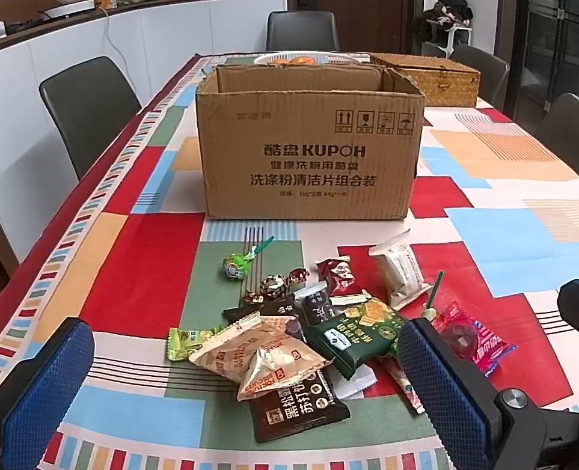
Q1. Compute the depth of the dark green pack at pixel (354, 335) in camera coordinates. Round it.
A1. 27cm

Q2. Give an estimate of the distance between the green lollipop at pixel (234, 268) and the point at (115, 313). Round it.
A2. 12cm

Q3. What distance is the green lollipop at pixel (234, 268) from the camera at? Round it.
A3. 34cm

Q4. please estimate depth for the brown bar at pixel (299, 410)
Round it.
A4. 23cm

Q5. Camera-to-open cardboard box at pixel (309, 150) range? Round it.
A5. 37cm

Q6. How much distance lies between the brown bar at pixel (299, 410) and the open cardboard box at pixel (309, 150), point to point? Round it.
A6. 25cm

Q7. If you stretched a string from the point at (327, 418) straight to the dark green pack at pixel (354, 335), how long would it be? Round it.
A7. 7cm

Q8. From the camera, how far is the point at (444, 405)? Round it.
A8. 8cm

